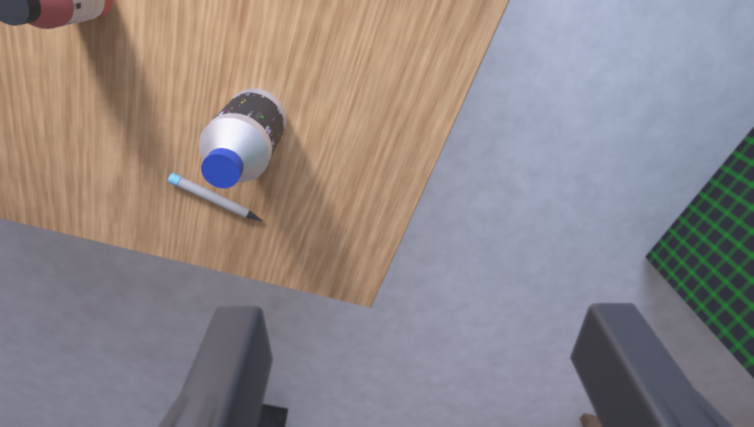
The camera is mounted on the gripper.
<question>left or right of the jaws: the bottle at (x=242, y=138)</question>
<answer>The answer is left.</answer>
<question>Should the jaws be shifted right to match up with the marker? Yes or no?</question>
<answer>No</answer>
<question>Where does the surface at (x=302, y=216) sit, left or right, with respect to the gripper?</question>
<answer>Left!</answer>
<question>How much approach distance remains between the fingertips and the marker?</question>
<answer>Something like 35.5 cm.</answer>
